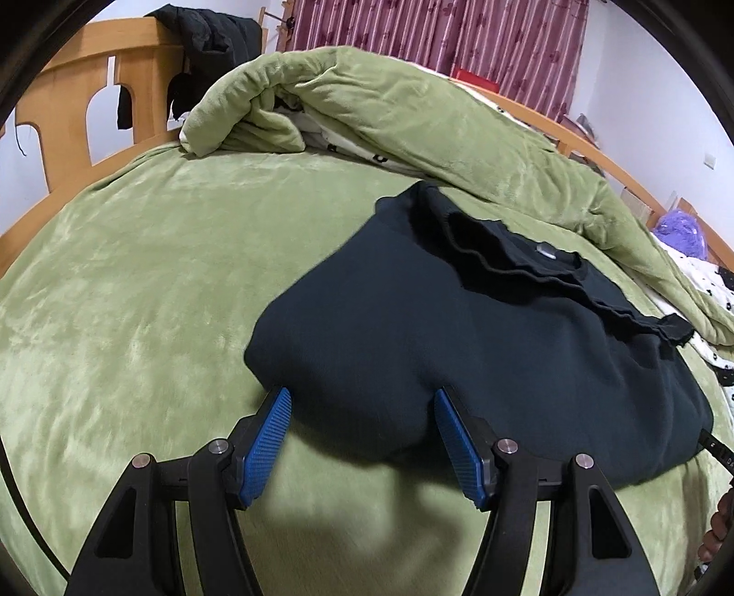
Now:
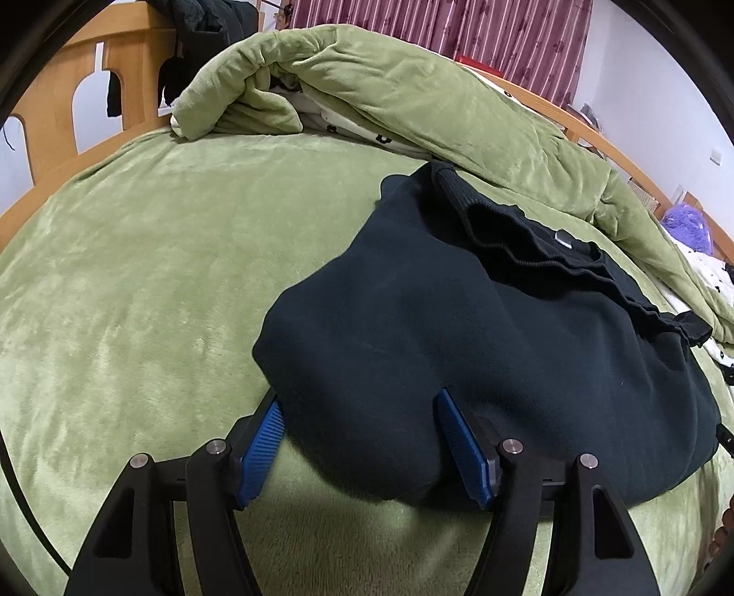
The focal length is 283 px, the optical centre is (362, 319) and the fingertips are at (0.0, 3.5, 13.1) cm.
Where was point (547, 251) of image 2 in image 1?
[517, 261]
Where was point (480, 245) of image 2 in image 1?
[460, 258]
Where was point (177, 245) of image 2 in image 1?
[196, 257]
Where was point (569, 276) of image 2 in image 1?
[536, 283]
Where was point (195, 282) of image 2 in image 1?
[214, 289]
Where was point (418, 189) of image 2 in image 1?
[409, 204]
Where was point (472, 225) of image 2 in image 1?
[454, 240]
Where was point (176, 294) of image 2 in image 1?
[199, 299]
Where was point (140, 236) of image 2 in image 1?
[161, 247]
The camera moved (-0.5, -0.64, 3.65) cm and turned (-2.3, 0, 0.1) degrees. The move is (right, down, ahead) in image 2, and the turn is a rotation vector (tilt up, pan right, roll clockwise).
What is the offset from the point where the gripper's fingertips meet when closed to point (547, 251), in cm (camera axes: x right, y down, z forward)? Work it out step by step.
Same point in image 1: (517, 261)
Lens distortion: too large to triangulate
Estimated depth ~ 16.3 cm
Right of the camera ~ 12.9 cm
Down from the camera ~ -4.7 cm
Offset = (right, down, depth) - fingertips = (12.9, -4.7, 16.3) - (0.0, 3.5, 13.1) = (12.9, -8.2, 3.2) cm
Is that point where the fingertips would close? no
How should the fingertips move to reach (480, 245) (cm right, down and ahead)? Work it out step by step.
Same point in image 1: (460, 258)
Lens distortion: too large to triangulate
Estimated depth ~ 17.3 cm
Right of the camera ~ 7.9 cm
Down from the camera ~ -4.9 cm
Offset = (right, down, depth) - fingertips = (7.9, -4.9, 17.3) - (0.0, 3.5, 13.1) = (7.9, -8.4, 4.2) cm
Is that point where the fingertips would close? no
